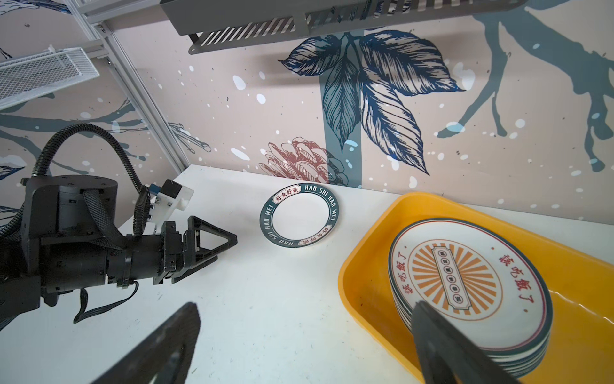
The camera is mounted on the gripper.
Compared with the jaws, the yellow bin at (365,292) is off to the right.
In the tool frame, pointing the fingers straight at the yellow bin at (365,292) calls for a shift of 0.100 m right and 0.211 m down.
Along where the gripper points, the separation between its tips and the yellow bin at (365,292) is 0.181 m.
